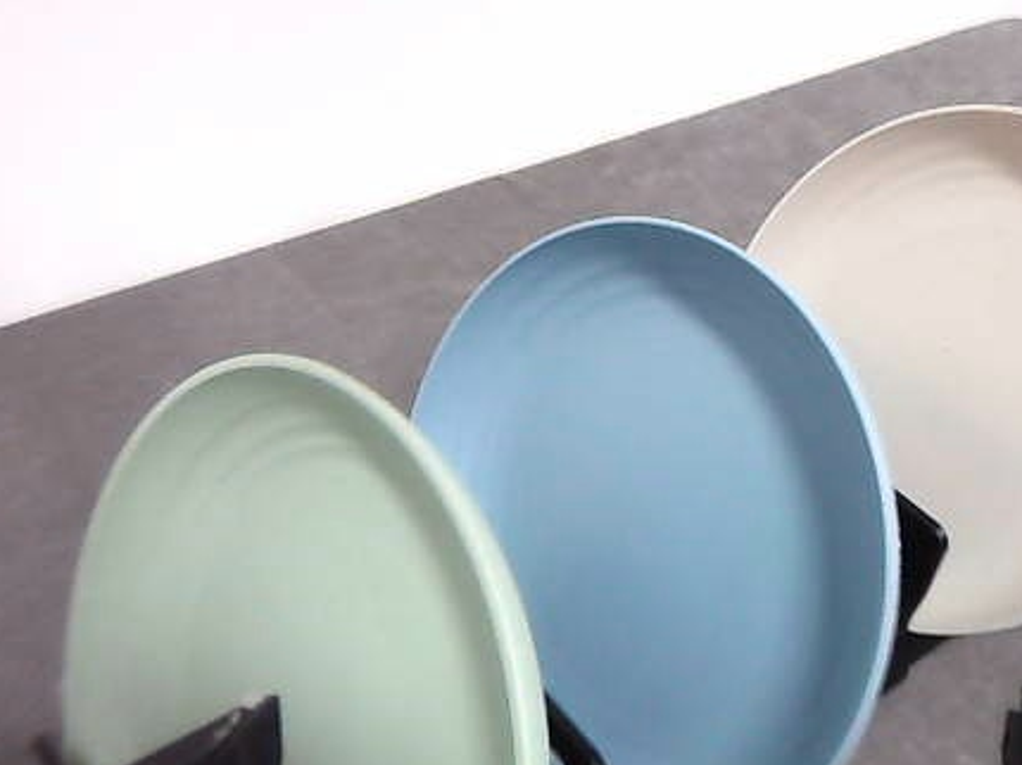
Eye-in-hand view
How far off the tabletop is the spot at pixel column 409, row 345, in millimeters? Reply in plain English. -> Its height is 0 mm.
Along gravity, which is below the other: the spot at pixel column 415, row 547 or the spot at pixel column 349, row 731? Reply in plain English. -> It's the spot at pixel column 349, row 731.
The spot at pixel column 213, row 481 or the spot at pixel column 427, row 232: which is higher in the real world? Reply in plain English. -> The spot at pixel column 213, row 481 is higher.
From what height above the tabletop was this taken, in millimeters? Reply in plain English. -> The camera is at 363 mm.
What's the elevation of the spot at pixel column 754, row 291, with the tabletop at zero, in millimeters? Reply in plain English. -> It's 184 mm up.
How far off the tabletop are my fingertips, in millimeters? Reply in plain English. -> The tips are 249 mm up.
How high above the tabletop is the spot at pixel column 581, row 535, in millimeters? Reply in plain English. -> It's 81 mm up.
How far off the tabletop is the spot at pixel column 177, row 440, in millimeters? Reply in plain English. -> It's 146 mm up.
